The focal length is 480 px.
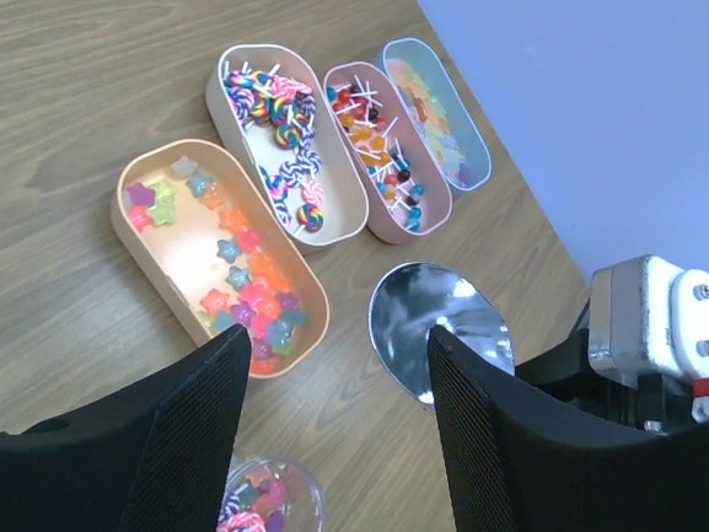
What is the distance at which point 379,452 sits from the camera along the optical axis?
44.1 centimetres

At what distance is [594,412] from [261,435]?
259 mm

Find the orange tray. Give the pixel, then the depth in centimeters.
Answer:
(123, 207), 32.3 centimeters

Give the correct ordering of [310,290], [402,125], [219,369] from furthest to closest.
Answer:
[402,125] → [310,290] → [219,369]

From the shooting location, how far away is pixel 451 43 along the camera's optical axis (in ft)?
2.302

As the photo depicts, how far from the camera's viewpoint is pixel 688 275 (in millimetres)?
159

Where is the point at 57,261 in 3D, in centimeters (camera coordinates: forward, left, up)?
(33.0, 20.6, 0.3)

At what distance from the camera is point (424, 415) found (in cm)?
48.4

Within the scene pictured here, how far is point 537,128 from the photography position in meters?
0.690

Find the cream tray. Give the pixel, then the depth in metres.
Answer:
(214, 90), 0.405 metres

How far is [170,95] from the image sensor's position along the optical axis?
412 mm

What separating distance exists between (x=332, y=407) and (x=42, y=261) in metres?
0.253

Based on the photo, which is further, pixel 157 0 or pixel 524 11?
pixel 524 11

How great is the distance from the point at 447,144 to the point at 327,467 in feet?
1.312

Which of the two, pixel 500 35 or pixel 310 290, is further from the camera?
pixel 500 35

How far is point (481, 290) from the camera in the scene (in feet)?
1.917

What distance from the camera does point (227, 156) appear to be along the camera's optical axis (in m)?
0.381

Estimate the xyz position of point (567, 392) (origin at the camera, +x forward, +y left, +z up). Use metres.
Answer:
(0.231, -0.103, -0.061)

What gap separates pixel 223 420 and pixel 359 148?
1.391 feet
